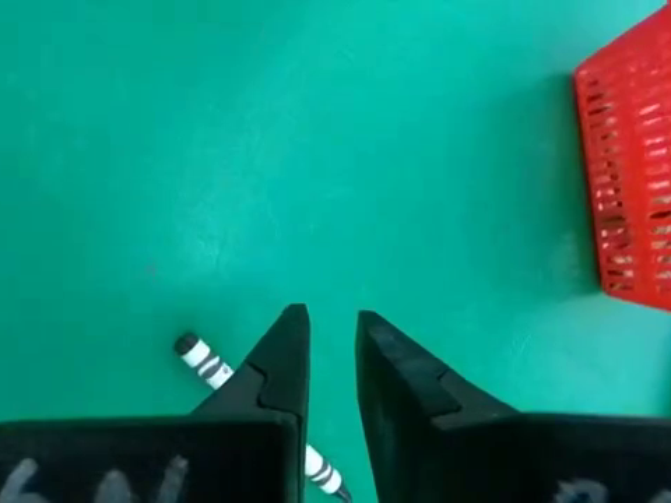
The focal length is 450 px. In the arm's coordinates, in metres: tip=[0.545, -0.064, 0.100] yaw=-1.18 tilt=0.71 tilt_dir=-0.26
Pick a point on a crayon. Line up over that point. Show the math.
Crayon: pixel (206, 365)
Where the gripper would land: (212, 334)
Error right in the image: about -0.004 m
Error up in the image: about -0.012 m
Image right, in the arm's axes = (cos(yaw), sin(yaw)) = (cos(-1.18), sin(-1.18)) = (0.381, -0.925)
Image up, in the arm's axes = (-sin(yaw), cos(yaw)) = (0.925, 0.381)
Move = error right * image right + error up * image up = -0.004 * (0.381, -0.925) + (-0.012) * (0.925, 0.381) = (-0.013, -0.001) m
Goal = tip + move = (0.545, -0.064) + (-0.013, -0.001) = (0.532, -0.065) m
Distance to move = sqrt((-0.013)^2 + (-0.001)^2) = 0.013 m
Already lined up (within 0.02 m)? 0.013 < 0.02, so yes
